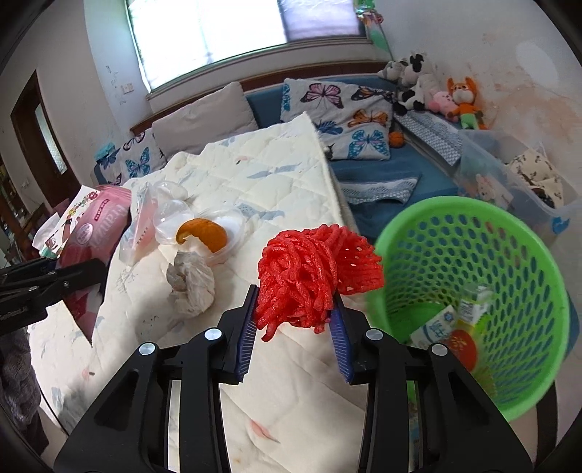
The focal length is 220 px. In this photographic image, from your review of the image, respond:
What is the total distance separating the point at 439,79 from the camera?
73.6cm

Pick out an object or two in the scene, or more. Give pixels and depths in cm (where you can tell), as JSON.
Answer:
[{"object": "crumpled tissue", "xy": [193, 284], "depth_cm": 18.2}, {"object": "clear storage bin", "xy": [527, 175]}, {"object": "red foam fruit net", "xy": [306, 269]}, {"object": "green basket", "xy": [509, 255]}]

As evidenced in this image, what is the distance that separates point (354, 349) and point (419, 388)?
0.107 ft

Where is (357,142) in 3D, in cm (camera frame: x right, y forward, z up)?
(29.8, 94.3, 42.7)

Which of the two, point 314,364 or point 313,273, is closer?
point 313,273

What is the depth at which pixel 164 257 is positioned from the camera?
27.6cm

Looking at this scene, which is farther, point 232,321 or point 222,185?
point 222,185

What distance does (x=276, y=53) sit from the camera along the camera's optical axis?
136.4 cm

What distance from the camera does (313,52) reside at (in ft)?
4.501

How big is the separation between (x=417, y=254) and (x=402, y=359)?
25.2cm

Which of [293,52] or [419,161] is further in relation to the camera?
[293,52]

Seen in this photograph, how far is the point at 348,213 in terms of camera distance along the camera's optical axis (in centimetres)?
27.9

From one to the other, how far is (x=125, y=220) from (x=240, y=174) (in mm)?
273

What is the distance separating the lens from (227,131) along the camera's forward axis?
104.3 cm

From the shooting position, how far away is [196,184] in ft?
1.345

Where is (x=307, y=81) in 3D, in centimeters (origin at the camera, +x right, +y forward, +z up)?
(7.7, 95.5, 78.7)

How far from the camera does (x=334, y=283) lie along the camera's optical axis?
0.106 metres

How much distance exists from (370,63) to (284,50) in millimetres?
716
